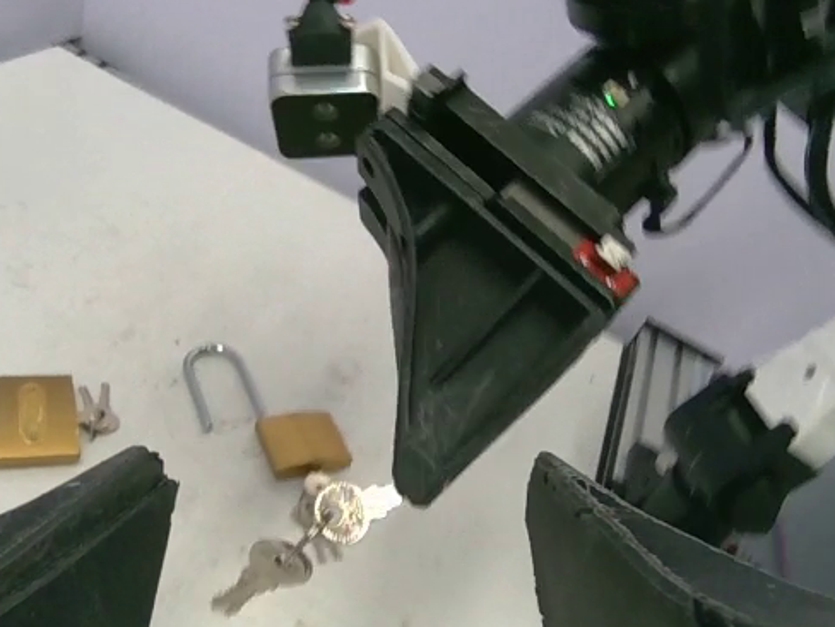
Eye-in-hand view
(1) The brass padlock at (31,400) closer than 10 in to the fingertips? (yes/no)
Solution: No.
